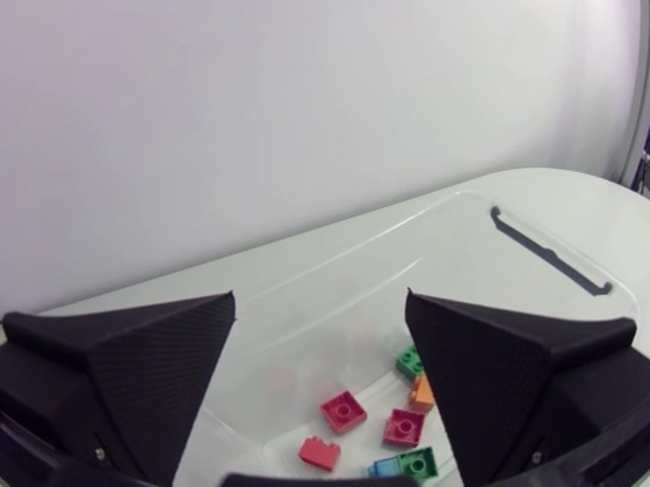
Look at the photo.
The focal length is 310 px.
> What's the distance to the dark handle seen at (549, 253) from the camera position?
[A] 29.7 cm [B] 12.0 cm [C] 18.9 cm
[C] 18.9 cm
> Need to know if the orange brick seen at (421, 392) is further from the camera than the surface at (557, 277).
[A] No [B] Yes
[B] Yes
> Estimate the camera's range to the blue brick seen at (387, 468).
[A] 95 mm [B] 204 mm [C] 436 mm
[B] 204 mm
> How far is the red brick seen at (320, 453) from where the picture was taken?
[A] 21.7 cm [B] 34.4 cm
[A] 21.7 cm
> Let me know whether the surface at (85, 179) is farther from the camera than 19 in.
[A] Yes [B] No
[B] No
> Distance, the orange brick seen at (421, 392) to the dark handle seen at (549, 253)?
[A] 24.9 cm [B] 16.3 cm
[B] 16.3 cm
